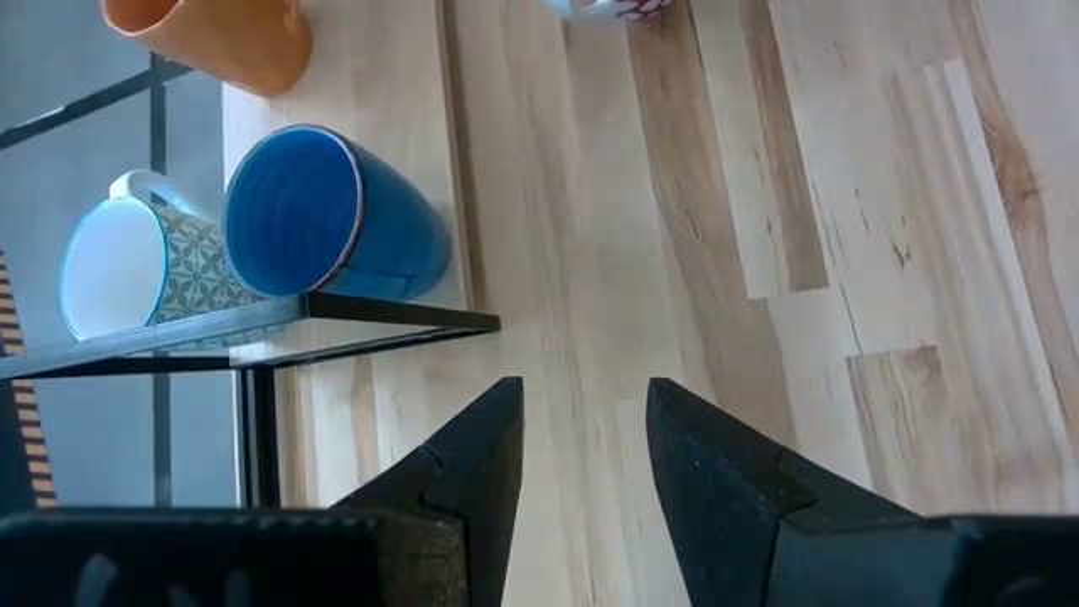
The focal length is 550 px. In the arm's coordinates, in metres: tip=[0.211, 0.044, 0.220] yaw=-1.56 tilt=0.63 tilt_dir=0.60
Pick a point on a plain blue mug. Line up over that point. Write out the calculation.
Plain blue mug: pixel (331, 226)
Spot straight below the gripper: (710, 399)
Gap right in the image ≈ -0.197 m
Gap up in the image ≈ 0.100 m
Image right, in the arm's axes = (cos(yaw), sin(yaw)) = (cos(-1.56), sin(-1.56)) = (0.011, -1.000)
Image up, in the arm's axes = (-sin(yaw), cos(yaw)) = (1.000, 0.011)
Move = gap right × image right + gap up × image up = -0.197 × (0.011, -1.000) + 0.100 × (1.000, 0.011) = (0.098, 0.198) m
New position = tip + move = (0.211, 0.044) + (0.098, 0.198) = (0.309, 0.242) m
Length of the move = √(0.098² + 0.198²) = 0.221 m
Lined up before moving (within 0.02 m)? 0.221 ≥ 0.02, so no
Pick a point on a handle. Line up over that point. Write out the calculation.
Handle: pixel (140, 179)
Spot straight below the gripper: (710, 399)
Gap right in the image ≈ -0.303 m
Gap up in the image ≈ 0.129 m
Image right, in the arm's axes = (cos(yaw), sin(yaw)) = (cos(-1.56), sin(-1.56)) = (0.011, -1.000)
Image up, in the arm's axes = (-sin(yaw), cos(yaw)) = (1.000, 0.011)
Move = gap right × image right + gap up × image up = -0.303 × (0.011, -1.000) + 0.129 × (1.000, 0.011) = (0.126, 0.304) m
New position = tip + move = (0.211, 0.044) + (0.126, 0.304) = (0.337, 0.348) m
Length of the move = √(0.126² + 0.304²) = 0.329 m
Lined up before moving (within 0.02 m)? 0.329 ≥ 0.02, so no
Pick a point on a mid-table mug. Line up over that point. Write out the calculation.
Mid-table mug: pixel (144, 275)
Spot straight below the gripper: (710, 399)
Gap right in the image ≈ -0.265 m
Gap up in the image ≈ 0.065 m
Image right, in the arm's axes = (cos(yaw), sin(yaw)) = (cos(-1.56), sin(-1.56)) = (0.011, -1.000)
Image up, in the arm's axes = (-sin(yaw), cos(yaw)) = (1.000, 0.011)
Move = gap right × image right + gap up × image up = -0.265 × (0.011, -1.000) + 0.065 × (1.000, 0.011) = (0.062, 0.266) m
New position = tip + move = (0.211, 0.044) + (0.062, 0.266) = (0.273, 0.310) m
Length of the move = √(0.062² + 0.266²) = 0.273 m
Lined up before moving (within 0.02 m)? 0.273 ≥ 0.02, so no
